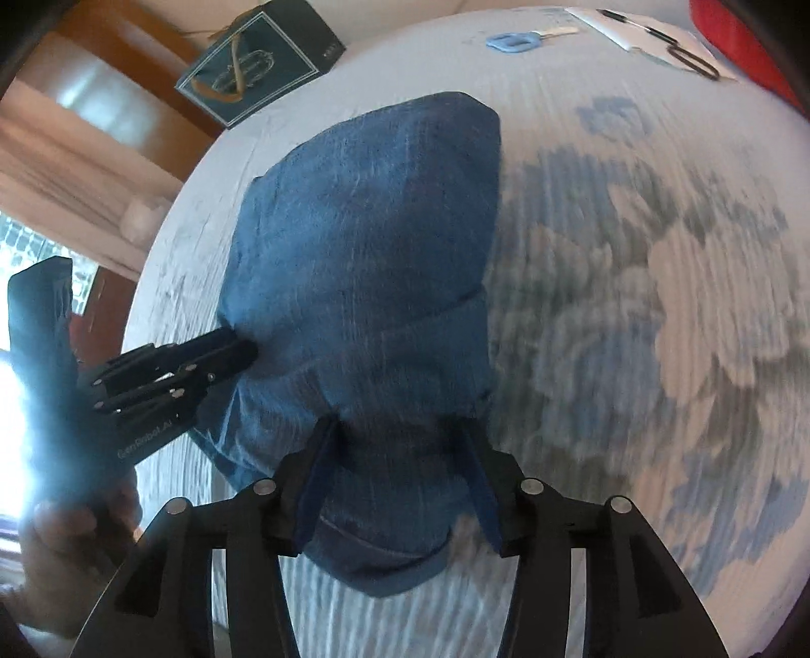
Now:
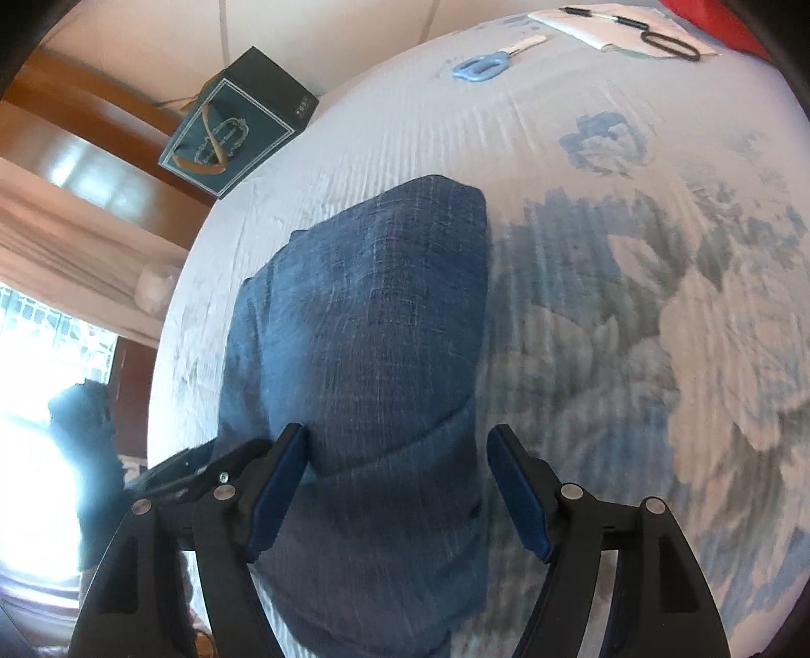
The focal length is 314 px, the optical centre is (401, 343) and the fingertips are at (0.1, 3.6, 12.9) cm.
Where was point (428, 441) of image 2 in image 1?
[452, 313]
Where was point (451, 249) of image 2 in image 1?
[475, 156]
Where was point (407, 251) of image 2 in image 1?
[439, 148]
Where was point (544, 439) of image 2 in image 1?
[542, 336]
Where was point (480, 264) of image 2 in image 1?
[496, 180]
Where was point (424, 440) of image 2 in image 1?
[449, 311]
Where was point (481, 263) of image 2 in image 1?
[496, 180]
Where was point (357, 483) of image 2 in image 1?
[386, 345]
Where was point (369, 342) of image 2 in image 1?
[403, 216]
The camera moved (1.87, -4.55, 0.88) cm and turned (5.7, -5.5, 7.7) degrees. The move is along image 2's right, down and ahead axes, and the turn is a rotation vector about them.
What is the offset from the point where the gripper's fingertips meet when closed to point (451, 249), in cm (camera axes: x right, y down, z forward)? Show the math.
In image 1: (475, 156)
Lens distortion: too large to triangulate
Estimated depth ~ 13.5 cm
Right of the camera ~ 2.2 cm
Down from the camera ~ -4.2 cm
Offset = (right, down, depth) - fingertips = (2.2, -4.2, 13.5) - (0.1, 3.6, 12.9) = (2.1, -7.8, 0.6) cm
Between the fingers? no
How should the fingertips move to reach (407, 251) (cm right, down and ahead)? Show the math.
In image 1: (439, 148)
Lens distortion: too large to triangulate
Estimated depth ~ 12.8 cm
Right of the camera ~ 0.2 cm
Down from the camera ~ -3.9 cm
Offset = (right, down, depth) - fingertips = (0.2, -3.9, 12.8) - (0.1, 3.6, 12.9) = (0.1, -7.5, -0.1) cm
Between the fingers? no
